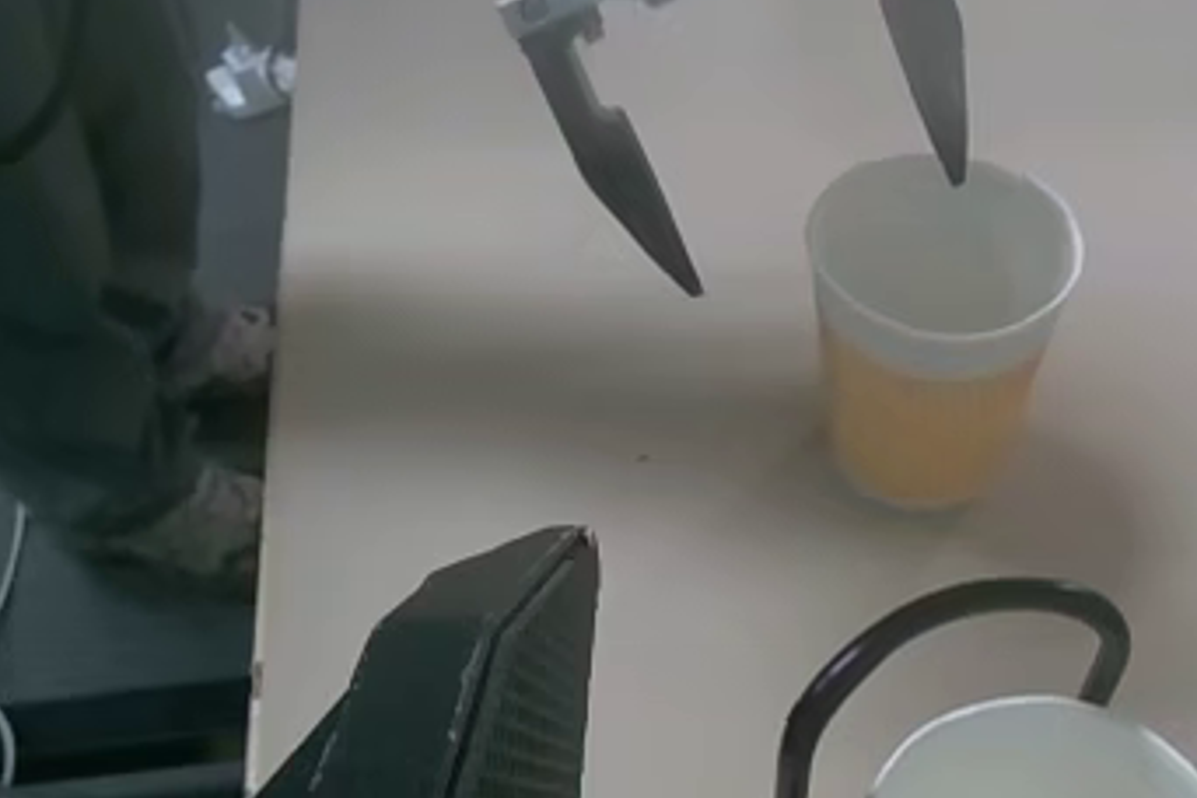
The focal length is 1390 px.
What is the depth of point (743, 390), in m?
0.433
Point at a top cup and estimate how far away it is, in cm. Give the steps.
Location: (943, 281)
Edges: (824, 334), (1051, 334)
Size in the image = 1051 - 824 = 227 px
Physical size ≈ 5.9 cm
Distance = focal length · physical size / size in the image = 1390 · 5.9 / 227 = 36.1 cm
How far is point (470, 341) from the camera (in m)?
0.444
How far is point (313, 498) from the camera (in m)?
0.403
